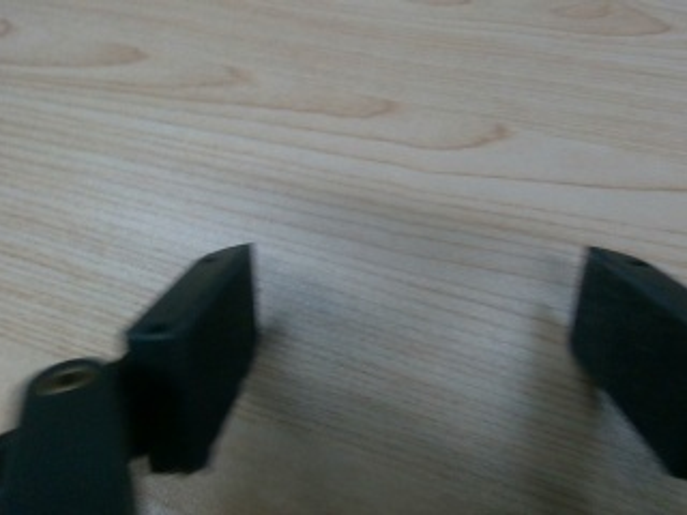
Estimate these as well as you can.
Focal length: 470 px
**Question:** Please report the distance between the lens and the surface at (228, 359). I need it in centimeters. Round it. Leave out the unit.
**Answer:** 8

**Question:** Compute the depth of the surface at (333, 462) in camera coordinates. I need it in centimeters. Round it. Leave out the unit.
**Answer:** 9

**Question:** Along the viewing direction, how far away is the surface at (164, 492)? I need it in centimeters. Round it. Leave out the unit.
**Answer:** 9

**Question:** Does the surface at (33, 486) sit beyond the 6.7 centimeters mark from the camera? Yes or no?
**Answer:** no

